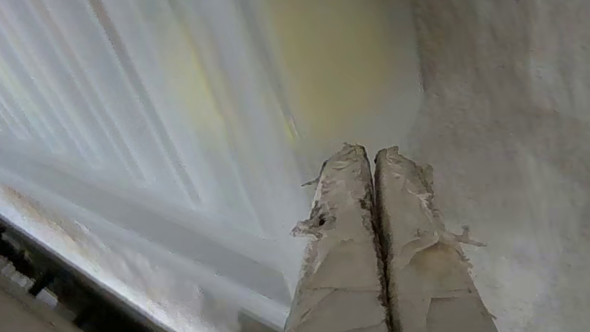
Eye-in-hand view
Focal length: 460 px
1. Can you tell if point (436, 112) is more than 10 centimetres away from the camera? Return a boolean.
True
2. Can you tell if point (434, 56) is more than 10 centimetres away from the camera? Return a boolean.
True
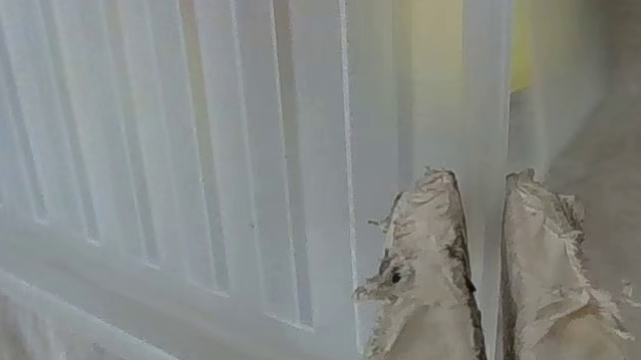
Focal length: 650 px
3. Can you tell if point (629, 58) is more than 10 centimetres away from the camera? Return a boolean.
True
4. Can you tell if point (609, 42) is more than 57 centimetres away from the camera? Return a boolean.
False
